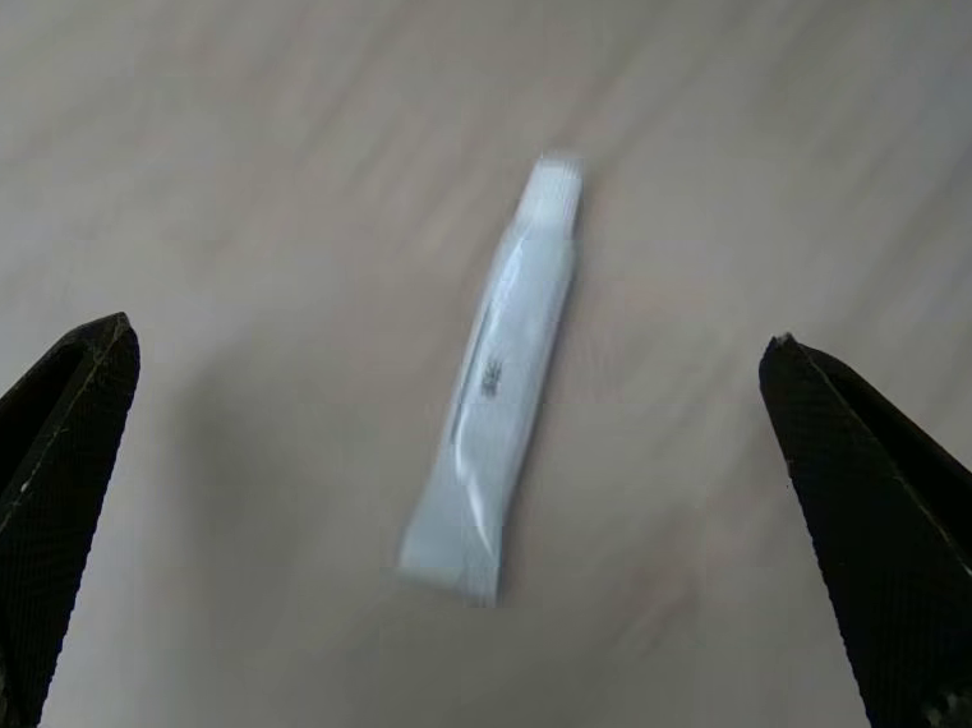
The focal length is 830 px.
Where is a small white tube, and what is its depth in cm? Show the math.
Pixel: (456, 530)
Opposite edges: (445, 586), (547, 156)
Size in pixels = √((547 - 445)² + (586 - 156)²) = 442 px
True size ≈ 7.6 cm
Distance = focal length · true size / size in pixels = 830 · 7.6 / 442 = 14.3 cm
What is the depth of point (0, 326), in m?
0.147
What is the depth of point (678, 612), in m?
0.136
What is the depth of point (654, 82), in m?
0.153
